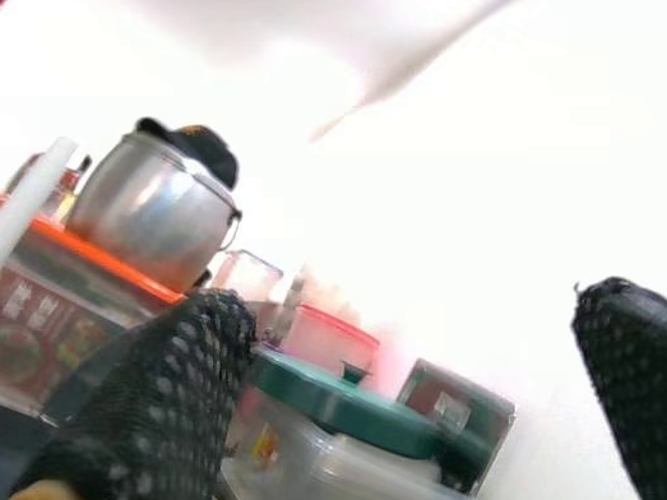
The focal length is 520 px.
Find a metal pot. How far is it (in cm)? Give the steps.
Location: (153, 208)
Edges: (128, 263), (189, 158)
Size in the image = sqrt((189 - 128)^2 + (263 - 158)^2) = 121 px
True size ≈ 21.3 cm
Depth = focal length * true size / size in the image = 520 * 21.3 / 121 = 91.5 cm
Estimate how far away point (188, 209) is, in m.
0.93
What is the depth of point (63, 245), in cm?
83.7
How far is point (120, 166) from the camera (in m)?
0.90
